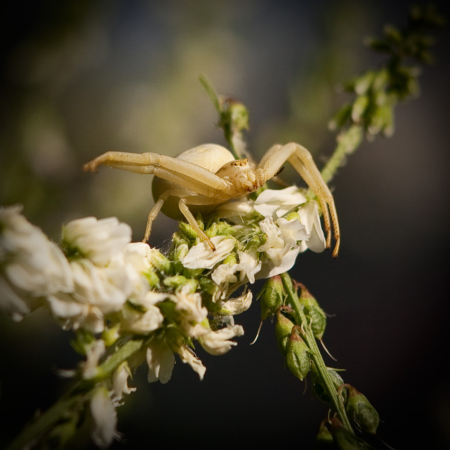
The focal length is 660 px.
lens-to-crab spider at (x=216, y=180) distance ... 47 millimetres
lens-to-spot at pixel (x=147, y=307) distance ... 39 millimetres
lens-to-white flower at (x=97, y=237) distance ... 39 millimetres
